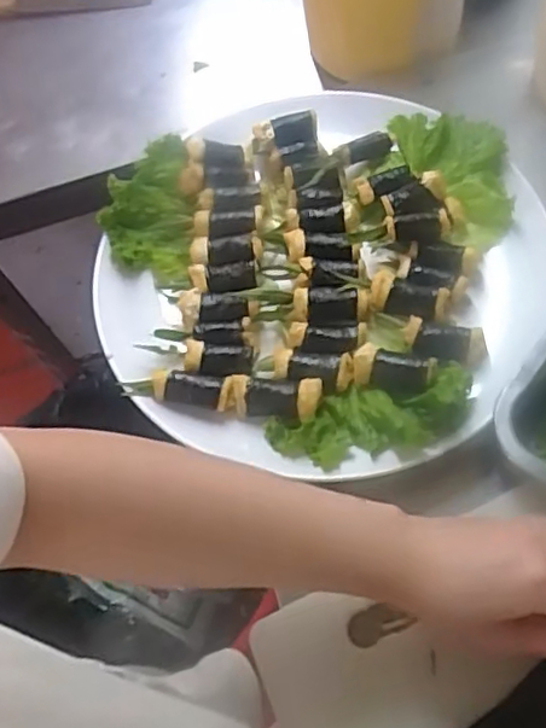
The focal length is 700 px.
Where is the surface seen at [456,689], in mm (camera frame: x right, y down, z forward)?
(106, 180, 418)

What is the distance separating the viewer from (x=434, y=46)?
0.706 metres

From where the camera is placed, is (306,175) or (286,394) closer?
(286,394)

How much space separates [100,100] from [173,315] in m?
0.325

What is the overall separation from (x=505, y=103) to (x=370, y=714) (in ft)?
1.909

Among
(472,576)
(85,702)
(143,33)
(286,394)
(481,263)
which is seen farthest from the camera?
(143,33)

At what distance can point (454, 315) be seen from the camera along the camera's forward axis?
1.711 feet

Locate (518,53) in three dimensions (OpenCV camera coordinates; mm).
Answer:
(248, -315, 654)

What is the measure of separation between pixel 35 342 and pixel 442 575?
713mm

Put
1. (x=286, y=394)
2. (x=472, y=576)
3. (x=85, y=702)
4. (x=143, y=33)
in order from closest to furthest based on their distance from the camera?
(x=85, y=702), (x=472, y=576), (x=286, y=394), (x=143, y=33)

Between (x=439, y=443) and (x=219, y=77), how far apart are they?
47.8 centimetres

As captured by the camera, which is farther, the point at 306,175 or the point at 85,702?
the point at 306,175

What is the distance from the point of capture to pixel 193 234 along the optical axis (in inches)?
22.23

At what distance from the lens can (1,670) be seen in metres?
0.246

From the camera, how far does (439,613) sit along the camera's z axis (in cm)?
38.2

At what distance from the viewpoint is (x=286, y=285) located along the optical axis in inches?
21.14

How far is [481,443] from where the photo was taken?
479 millimetres

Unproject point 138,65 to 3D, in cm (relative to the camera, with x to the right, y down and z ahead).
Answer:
(-14.5, -33.1, 75.1)

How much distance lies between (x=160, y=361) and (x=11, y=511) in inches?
8.06

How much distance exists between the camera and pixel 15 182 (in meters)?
0.693

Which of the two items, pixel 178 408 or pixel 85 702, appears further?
pixel 178 408

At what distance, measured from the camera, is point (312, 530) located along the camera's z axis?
380 mm

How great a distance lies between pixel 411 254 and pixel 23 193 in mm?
392
